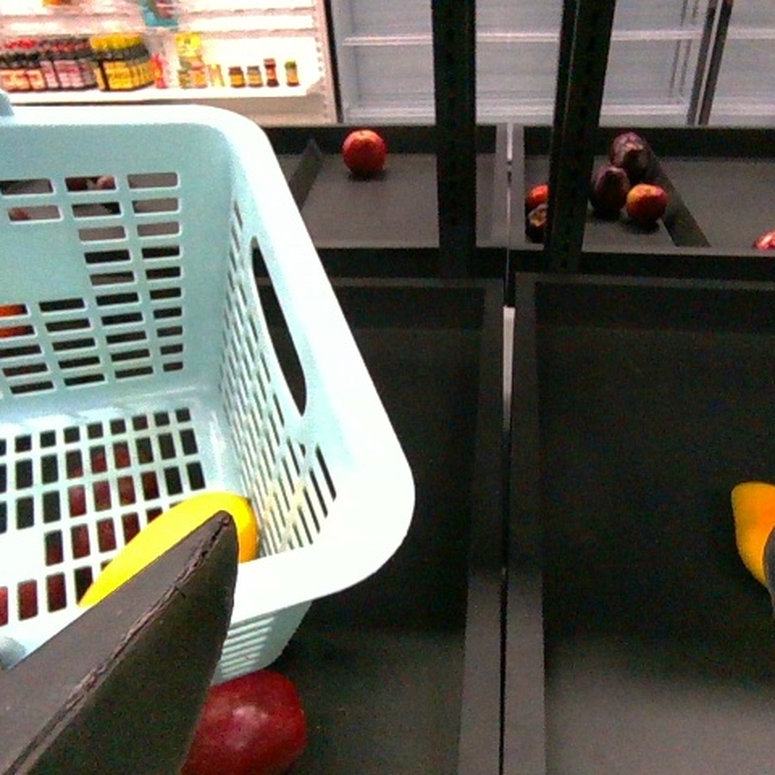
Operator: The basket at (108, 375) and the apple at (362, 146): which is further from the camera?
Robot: The apple
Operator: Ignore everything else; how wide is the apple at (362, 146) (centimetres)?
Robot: ~9.6 centimetres
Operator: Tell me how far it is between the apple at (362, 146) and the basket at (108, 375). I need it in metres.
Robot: ~1.113 metres
